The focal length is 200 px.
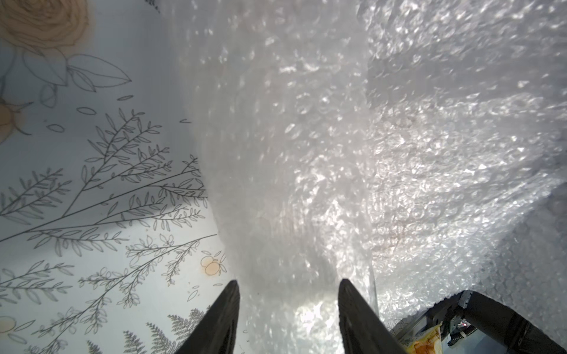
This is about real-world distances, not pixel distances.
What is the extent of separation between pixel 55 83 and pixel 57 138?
2.5 cm

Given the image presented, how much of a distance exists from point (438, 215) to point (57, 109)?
9.29 inches

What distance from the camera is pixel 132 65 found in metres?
0.11

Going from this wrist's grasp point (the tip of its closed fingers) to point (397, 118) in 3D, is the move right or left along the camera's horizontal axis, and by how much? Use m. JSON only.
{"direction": "right", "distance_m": 0.067}

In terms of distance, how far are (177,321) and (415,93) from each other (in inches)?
8.31

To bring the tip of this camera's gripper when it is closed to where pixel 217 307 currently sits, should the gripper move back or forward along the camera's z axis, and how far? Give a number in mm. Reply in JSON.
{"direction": "back", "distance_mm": 19}

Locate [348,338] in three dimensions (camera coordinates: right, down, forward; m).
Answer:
(0.026, 0.063, 0.082)

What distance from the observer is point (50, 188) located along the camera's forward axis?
10.5 cm

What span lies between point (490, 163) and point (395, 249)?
3.25 inches

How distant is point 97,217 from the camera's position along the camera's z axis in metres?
0.12

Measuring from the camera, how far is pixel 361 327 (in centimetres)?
6.8

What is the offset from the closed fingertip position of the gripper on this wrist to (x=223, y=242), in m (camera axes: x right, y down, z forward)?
(-0.047, -0.004, 0.055)

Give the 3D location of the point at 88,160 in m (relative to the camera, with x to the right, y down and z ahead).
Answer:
(-0.109, -0.008, 0.109)

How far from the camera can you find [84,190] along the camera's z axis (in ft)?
0.36

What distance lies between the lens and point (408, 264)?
16.6 cm

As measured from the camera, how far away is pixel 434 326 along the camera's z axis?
12.10 inches

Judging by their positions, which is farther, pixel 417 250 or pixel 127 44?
pixel 417 250

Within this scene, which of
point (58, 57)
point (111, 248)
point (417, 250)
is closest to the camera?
point (58, 57)

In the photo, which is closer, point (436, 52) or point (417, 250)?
point (436, 52)

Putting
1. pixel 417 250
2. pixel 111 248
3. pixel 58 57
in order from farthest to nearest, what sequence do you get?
pixel 417 250 → pixel 111 248 → pixel 58 57

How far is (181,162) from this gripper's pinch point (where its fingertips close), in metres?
0.10

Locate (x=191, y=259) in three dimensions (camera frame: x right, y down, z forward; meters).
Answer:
(-0.068, 0.056, 0.142)

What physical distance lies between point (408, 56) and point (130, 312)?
22.1 cm

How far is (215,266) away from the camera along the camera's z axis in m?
0.15

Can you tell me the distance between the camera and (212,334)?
6.4cm

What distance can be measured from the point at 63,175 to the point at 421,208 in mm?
219
